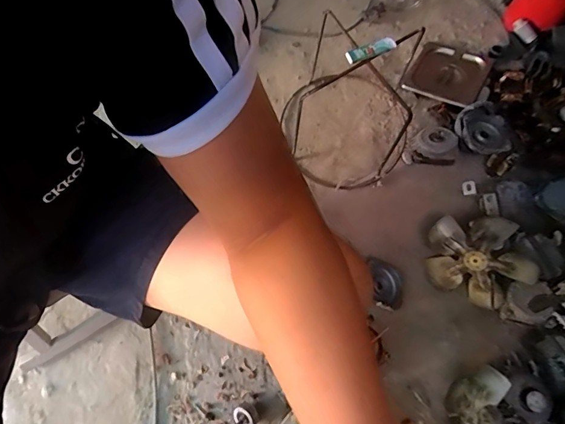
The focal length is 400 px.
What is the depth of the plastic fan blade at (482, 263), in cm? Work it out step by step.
Edges: (426, 268), (539, 268)
Physical size ~ 21.4 cm
Size in pixels = 539 - 426 = 113 px
Distance from the camera = focal length * physical size / size in pixels = 400 * 21.4 / 113 = 75.8 cm
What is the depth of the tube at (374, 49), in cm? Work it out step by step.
Edges: (346, 59), (396, 41)
Physical size ~ 8.7 cm
Size in pixels = sqrt((396 - 346)**2 + (59 - 41)**2) = 53 px
Distance from the camera = focal length * physical size / size in pixels = 400 * 8.7 / 53 = 65.7 cm
